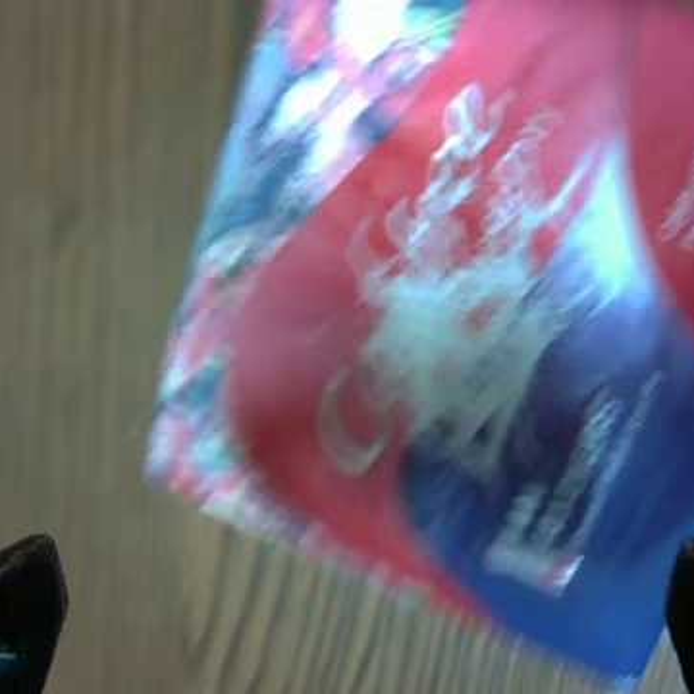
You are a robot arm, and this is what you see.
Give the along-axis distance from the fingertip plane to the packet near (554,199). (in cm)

around 4.8 cm

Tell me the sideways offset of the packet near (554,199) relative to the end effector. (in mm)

right by 36 mm

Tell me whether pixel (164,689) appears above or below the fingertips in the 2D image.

below

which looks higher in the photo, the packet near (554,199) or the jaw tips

the packet near (554,199)

